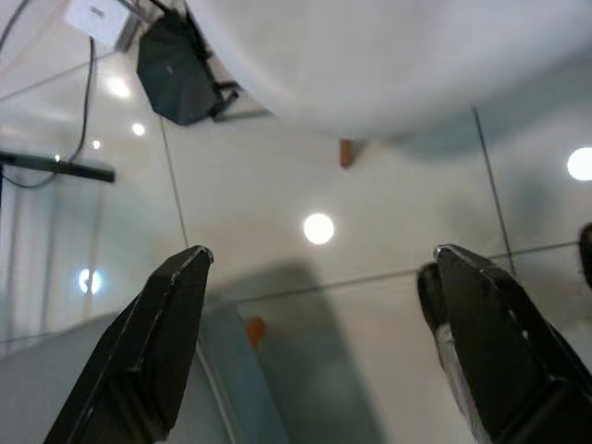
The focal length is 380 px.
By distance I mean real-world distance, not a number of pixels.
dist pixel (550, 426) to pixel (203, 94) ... 83.1 centimeters
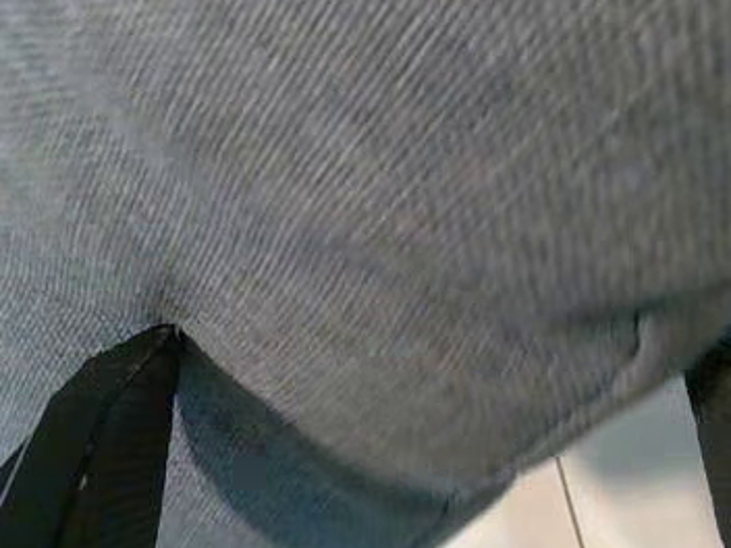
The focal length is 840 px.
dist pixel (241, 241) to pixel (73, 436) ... 2.6 centimeters
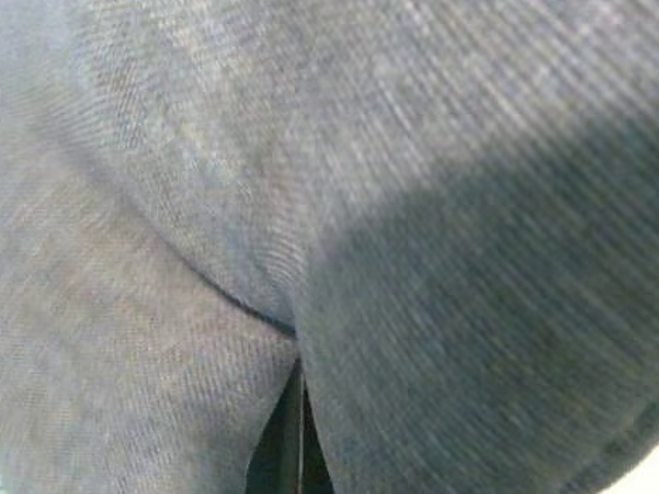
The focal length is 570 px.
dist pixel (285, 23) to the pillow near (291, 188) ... 1.8 centimeters
